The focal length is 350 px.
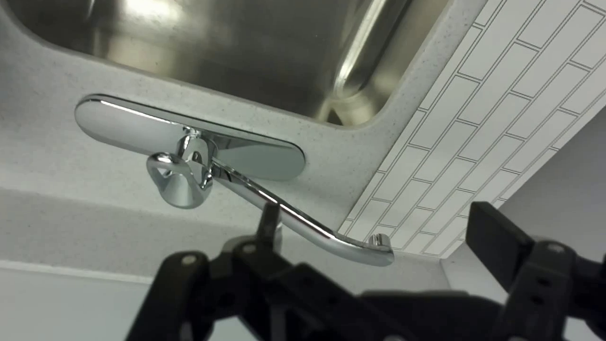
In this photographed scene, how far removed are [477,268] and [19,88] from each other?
0.658 m

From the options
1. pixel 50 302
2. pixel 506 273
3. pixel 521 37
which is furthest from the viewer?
pixel 50 302

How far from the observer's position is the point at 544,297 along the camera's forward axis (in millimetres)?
86

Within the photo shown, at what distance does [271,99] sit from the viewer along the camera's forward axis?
46.9cm

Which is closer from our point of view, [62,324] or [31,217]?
[62,324]

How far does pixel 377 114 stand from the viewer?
1.335 feet

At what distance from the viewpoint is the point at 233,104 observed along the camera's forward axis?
0.378 metres

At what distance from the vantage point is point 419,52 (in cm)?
36.5

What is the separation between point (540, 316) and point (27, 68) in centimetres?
42.8

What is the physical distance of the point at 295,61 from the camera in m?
0.496

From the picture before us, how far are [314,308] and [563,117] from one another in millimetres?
473

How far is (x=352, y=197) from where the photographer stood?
48.9cm

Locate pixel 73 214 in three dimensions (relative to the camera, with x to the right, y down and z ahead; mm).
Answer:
(-291, 55, 439)

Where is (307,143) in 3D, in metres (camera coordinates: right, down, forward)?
(0.004, -0.034, 0.419)

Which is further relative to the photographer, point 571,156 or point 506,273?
point 571,156

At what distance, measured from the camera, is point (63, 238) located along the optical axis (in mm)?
418

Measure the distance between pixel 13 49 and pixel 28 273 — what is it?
9.63 inches

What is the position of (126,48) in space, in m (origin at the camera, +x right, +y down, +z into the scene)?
(-0.218, -0.150, 0.426)

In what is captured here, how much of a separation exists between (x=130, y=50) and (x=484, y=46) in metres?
0.402

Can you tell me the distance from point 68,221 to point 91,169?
76mm

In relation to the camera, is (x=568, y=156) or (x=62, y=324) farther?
(x=568, y=156)

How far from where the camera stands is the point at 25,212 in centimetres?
42.2

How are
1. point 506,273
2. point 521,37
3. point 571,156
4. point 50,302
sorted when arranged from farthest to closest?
point 571,156, point 50,302, point 521,37, point 506,273
